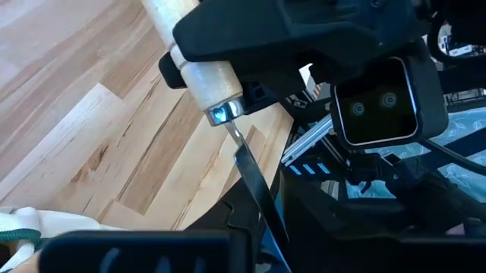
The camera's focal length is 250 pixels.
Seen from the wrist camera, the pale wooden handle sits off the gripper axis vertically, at 46 millimeters up.
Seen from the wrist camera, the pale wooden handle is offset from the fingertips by 21 millimeters to the left.
